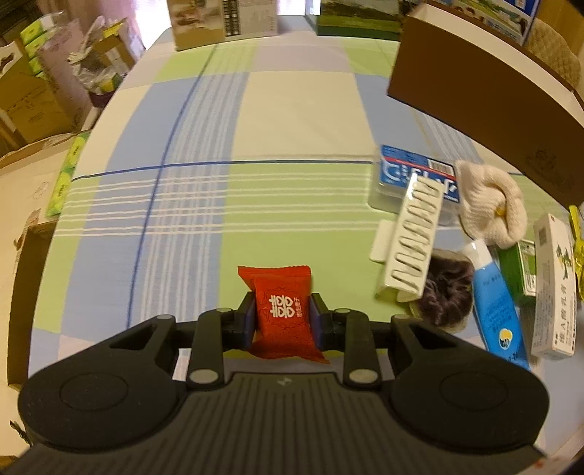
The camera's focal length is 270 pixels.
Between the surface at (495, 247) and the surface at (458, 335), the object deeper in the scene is the surface at (495, 247).
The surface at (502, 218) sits 0.183 m from the camera.
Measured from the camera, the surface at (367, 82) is 0.321 m away.
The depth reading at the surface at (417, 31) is 0.210 m.
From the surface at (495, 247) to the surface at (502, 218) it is 0.038 m.
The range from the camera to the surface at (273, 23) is 0.369 m.
